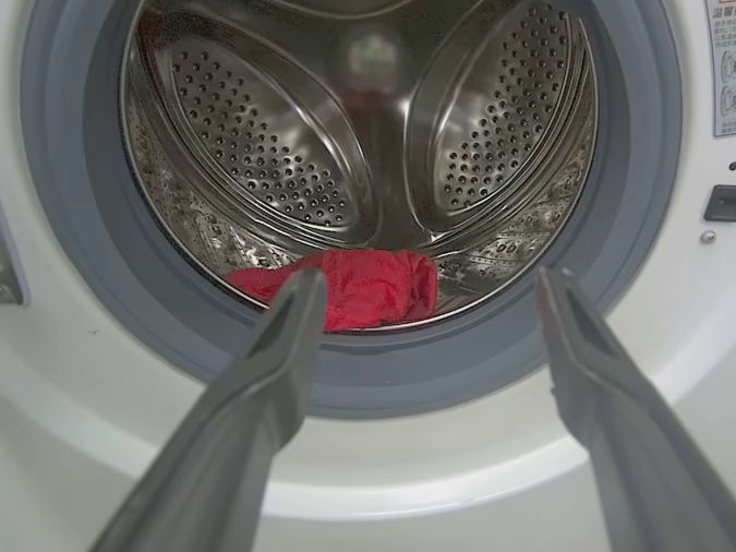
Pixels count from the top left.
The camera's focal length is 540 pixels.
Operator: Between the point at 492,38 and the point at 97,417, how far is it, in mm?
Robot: The point at 97,417 and the point at 492,38 are 538 mm apart.
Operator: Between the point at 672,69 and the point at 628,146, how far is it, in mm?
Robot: The point at 628,146 and the point at 672,69 are 44 mm apart.
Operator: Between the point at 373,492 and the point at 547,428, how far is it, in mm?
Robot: The point at 547,428 and the point at 373,492 are 138 mm apart.
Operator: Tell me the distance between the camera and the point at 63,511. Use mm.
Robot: The point at 63,511 is at a depth of 402 mm.
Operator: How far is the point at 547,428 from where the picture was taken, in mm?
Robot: The point at 547,428 has a depth from the camera of 378 mm.
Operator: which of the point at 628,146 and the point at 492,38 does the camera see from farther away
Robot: Of the point at 628,146 and the point at 492,38, the more distant from the viewpoint is the point at 492,38.
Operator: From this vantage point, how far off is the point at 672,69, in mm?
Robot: The distance between the lens and the point at 672,69 is 243 mm.
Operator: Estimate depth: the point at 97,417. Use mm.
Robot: From where the picture was taken, the point at 97,417 is about 378 mm away.
